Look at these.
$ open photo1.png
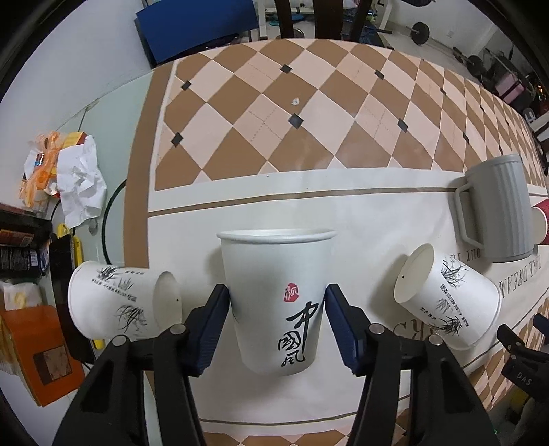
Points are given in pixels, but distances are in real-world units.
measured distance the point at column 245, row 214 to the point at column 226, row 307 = 8 centimetres.
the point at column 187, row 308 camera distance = 16 centimetres.
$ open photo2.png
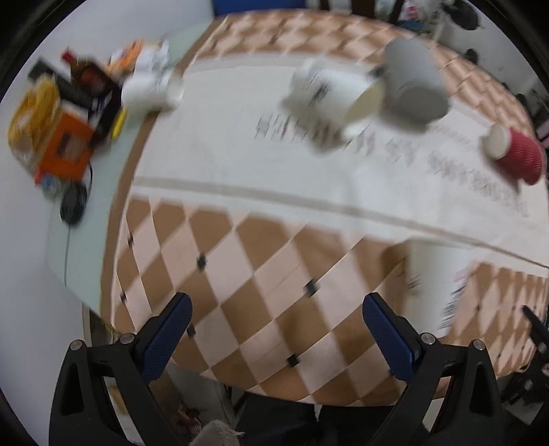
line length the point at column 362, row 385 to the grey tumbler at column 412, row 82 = 33 centimetres.
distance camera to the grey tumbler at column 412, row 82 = 14 centimetres.
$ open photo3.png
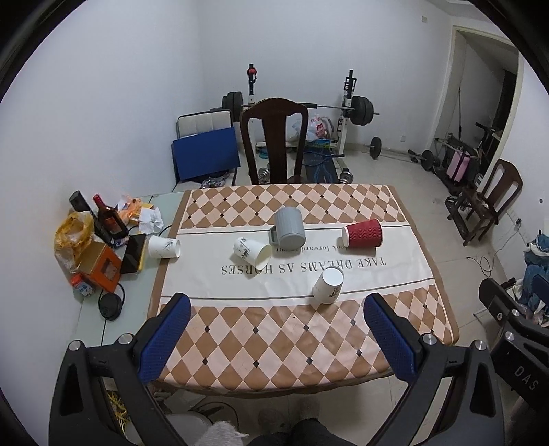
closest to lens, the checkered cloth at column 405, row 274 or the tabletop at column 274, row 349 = The tabletop.
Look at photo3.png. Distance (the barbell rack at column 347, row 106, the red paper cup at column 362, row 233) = 180 centimetres.
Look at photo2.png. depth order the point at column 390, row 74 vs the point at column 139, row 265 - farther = The point at column 139, row 265.
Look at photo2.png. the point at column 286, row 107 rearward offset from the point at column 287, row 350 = 3 centimetres.
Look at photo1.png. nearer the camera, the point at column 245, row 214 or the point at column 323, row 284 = The point at column 323, row 284.
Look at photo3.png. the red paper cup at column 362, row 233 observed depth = 54 centimetres.
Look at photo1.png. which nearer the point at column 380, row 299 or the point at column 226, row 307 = The point at column 226, row 307.
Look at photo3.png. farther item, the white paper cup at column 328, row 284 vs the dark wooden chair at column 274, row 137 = The dark wooden chair.
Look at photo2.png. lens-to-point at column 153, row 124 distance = 25 centimetres.
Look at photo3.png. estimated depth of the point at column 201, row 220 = 66 centimetres.
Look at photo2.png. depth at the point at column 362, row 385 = 17 centimetres.
